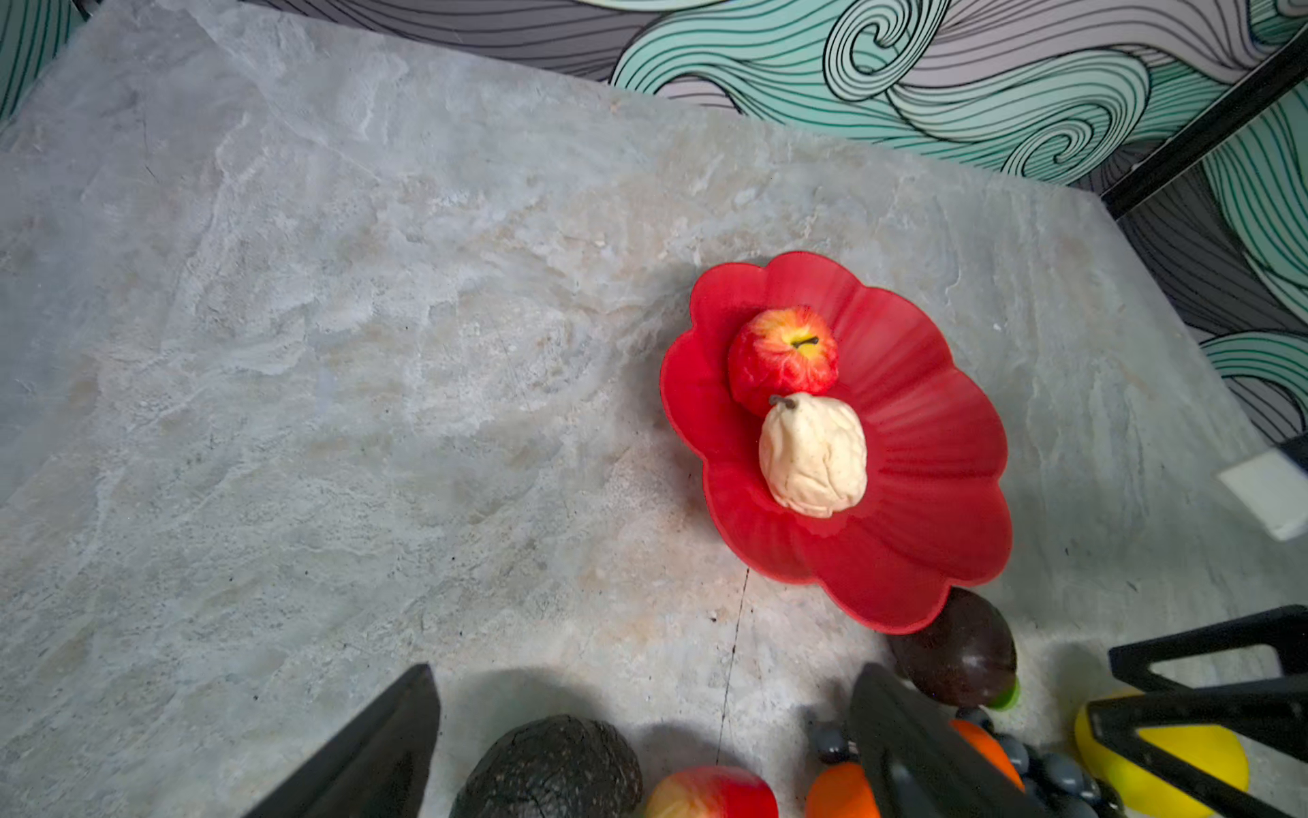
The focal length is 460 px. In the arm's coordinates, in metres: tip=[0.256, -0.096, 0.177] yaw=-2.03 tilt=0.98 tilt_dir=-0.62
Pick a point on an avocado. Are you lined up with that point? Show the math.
Avocado: at (561, 768)
Spot straight below the gripper: (563, 685)
Error right in the picture ≈ -0.003 m
Error up in the picture ≈ -0.028 m
Picture right, in the arm's axes = (cos(yaw), sin(yaw)) = (cos(-2.03), sin(-2.03)) = (-0.443, -0.896)
Picture up, in the arm's axes = (-sin(yaw), cos(yaw)) = (0.896, -0.443)
Move = error right × picture right + error up × picture up = -0.003 × (-0.443, -0.896) + (-0.028) × (0.896, -0.443) = (-0.024, 0.015) m
Target = tip + move = (0.256, -0.096) + (-0.024, 0.015) = (0.232, -0.081) m
Distance to move = √((-0.024)² + 0.015²) = 0.028 m
Lined up (within 0.02 m)? 0.028 ≥ 0.02, so no
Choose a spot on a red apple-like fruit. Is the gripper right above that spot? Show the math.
Red apple-like fruit: at (783, 356)
Spot straight below the gripper: (563, 685)
Error right in the picture ≈ 0.120 m
Error up in the picture ≈ 0.169 m
Picture right, in the arm's axes = (cos(yaw), sin(yaw)) = (cos(-2.03), sin(-2.03)) = (-0.443, -0.896)
Picture up, in the arm's axes = (-sin(yaw), cos(yaw)) = (0.896, -0.443)
Move = error right × picture right + error up × picture up = 0.120 × (-0.443, -0.896) + 0.169 × (0.896, -0.443) = (0.098, -0.182) m
Target = tip + move = (0.256, -0.096) + (0.098, -0.182) = (0.354, -0.278) m
Distance to move = √(0.098² + (-0.182)²) = 0.207 m
Lined up (within 0.02 m)? 0.207 ≥ 0.02, so no
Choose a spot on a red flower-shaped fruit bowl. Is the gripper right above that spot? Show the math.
Red flower-shaped fruit bowl: at (924, 538)
Spot straight below the gripper: (563, 685)
Error right in the picture ≈ 0.234 m
Error up in the picture ≈ 0.079 m
Picture right, in the arm's axes = (cos(yaw), sin(yaw)) = (cos(-2.03), sin(-2.03)) = (-0.443, -0.896)
Picture up, in the arm's axes = (-sin(yaw), cos(yaw)) = (0.896, -0.443)
Move = error right × picture right + error up × picture up = 0.234 × (-0.443, -0.896) + 0.079 × (0.896, -0.443) = (-0.033, -0.245) m
Target = tip + move = (0.256, -0.096) + (-0.033, -0.245) = (0.223, -0.341) m
Distance to move = √((-0.033)² + (-0.245)²) = 0.247 m
Lined up (within 0.02 m)? 0.247 ≥ 0.02, so no
